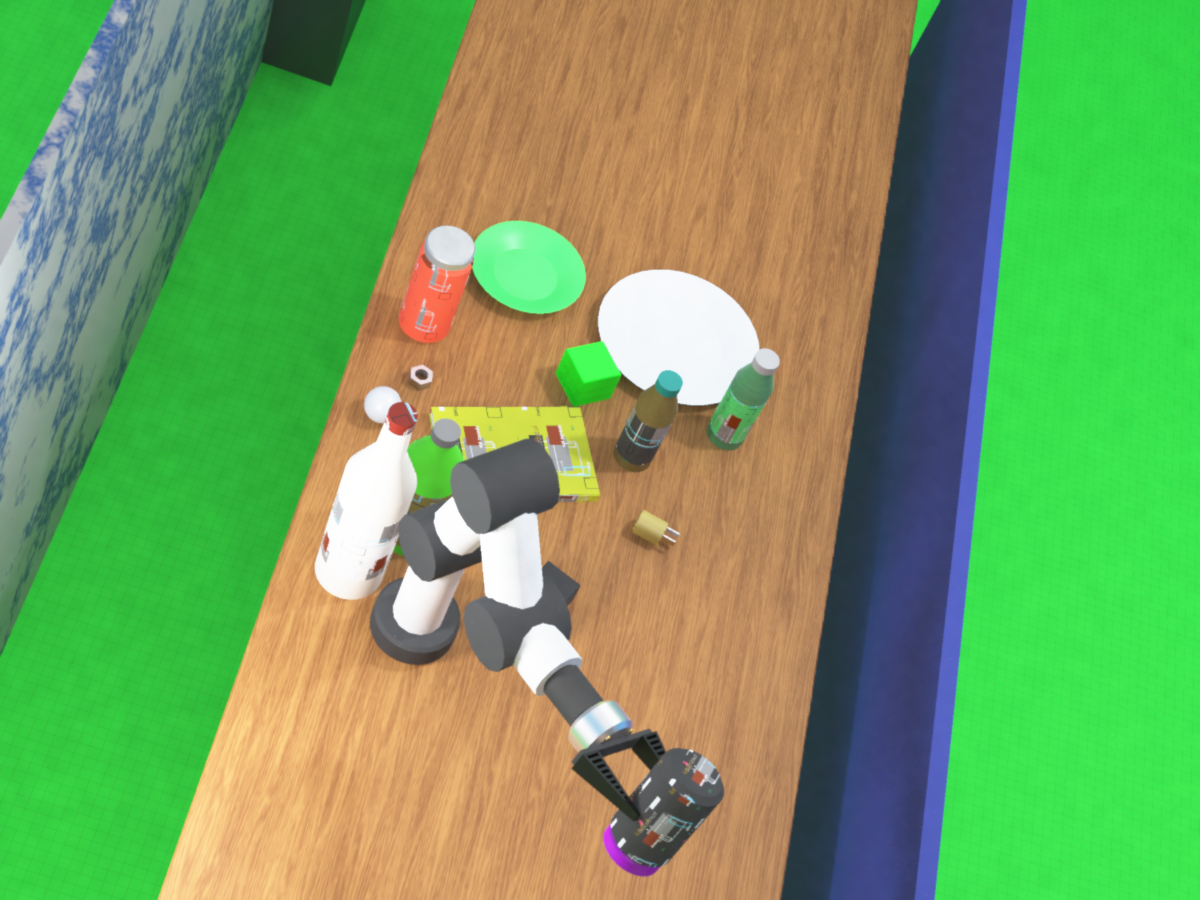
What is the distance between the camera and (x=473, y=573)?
2.385 m

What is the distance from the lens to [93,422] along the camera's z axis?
3.097 metres

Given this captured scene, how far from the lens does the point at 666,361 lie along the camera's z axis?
2.636 m

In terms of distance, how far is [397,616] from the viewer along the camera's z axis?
89.61 inches

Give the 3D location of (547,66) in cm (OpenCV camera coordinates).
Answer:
(-7.1, -52.2, 288.1)

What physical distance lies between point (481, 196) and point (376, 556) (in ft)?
2.094

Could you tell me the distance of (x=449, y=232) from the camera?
2.457m

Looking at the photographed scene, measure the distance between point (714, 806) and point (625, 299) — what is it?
35.18 inches

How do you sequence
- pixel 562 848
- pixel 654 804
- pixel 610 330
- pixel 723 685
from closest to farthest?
pixel 654 804 < pixel 562 848 < pixel 723 685 < pixel 610 330

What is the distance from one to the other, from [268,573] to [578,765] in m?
1.269

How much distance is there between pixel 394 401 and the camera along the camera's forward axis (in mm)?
2441

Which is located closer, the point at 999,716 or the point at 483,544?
the point at 483,544

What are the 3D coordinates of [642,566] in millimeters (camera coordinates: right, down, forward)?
(49, 135, 2454)

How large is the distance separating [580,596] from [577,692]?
40.0cm

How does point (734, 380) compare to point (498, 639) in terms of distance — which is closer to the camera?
point (498, 639)

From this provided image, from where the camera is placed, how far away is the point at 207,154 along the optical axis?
339.0 cm

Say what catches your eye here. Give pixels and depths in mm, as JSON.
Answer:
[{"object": "bottle", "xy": [369, 510], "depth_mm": 2180}, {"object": "jar", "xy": [437, 284], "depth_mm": 2458}]

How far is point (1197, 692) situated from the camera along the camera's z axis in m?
3.493
